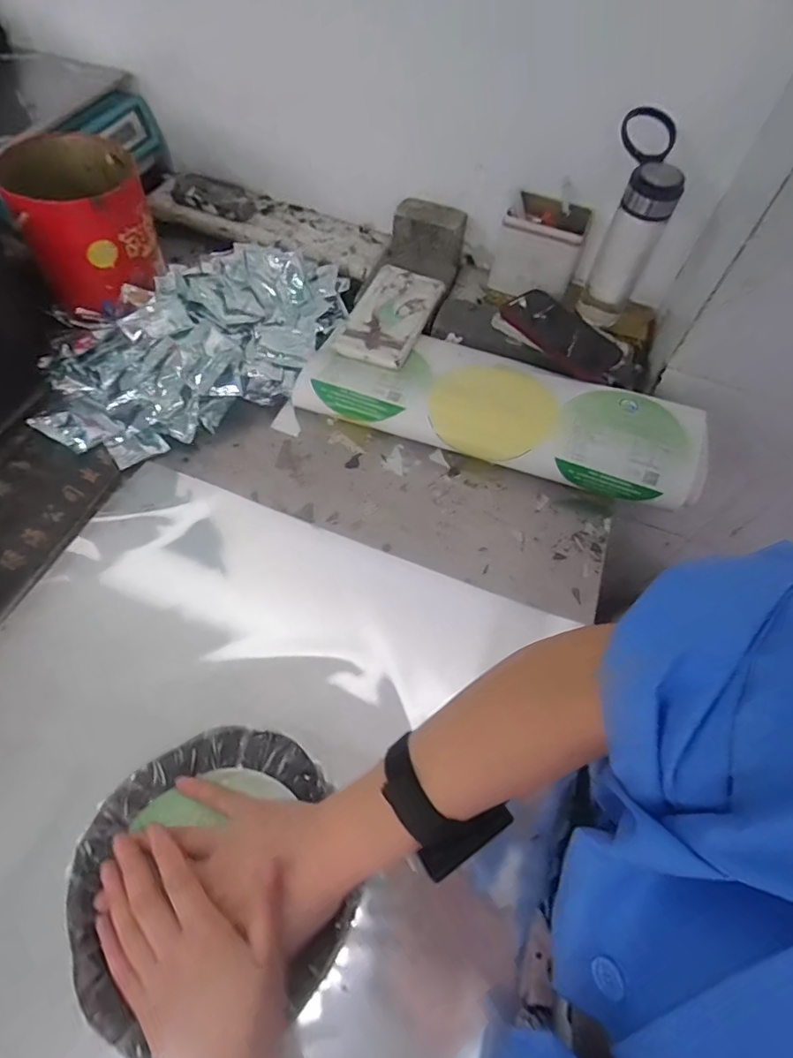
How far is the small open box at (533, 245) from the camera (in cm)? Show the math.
Edge pixels: (538, 194), (509, 297)
Real span ≈ 16.0 cm
Span in the image = sqrt((538 - 509)^2 + (297 - 194)^2) = 107 px
Focal length ≈ 520 px
Distance = focal length * real span / span in the image = 520 * 16.0 / 107 = 77.8 cm
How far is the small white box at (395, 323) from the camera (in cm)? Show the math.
Edge pixels: (415, 273), (361, 361)
Real span ≈ 14.7 cm
Span in the image = sqrt((415 - 361)^2 + (361 - 273)^2) = 103 px
Distance = focal length * real span / span in the image = 520 * 14.7 / 103 = 74.2 cm
